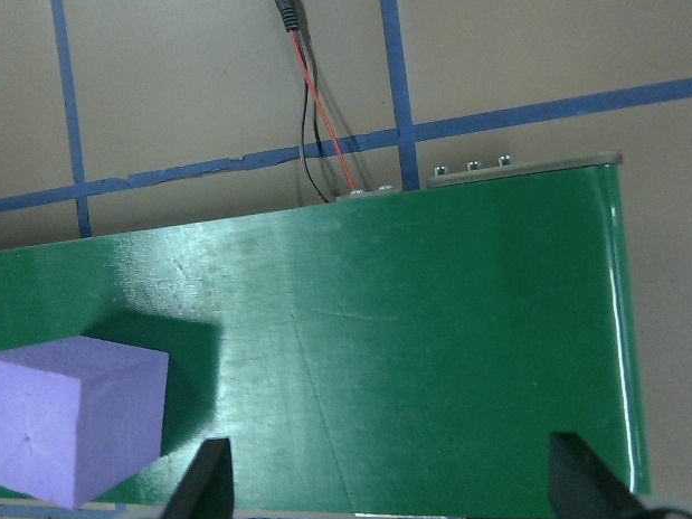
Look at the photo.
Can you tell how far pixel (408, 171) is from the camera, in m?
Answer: approx. 0.305 m
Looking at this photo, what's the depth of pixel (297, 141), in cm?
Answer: approx. 32.4 cm
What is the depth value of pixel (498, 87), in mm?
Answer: approx. 288 mm
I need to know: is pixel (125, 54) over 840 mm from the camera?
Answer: no
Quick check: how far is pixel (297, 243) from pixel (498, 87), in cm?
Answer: approx. 14.4 cm
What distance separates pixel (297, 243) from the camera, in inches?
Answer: approx. 9.9 in
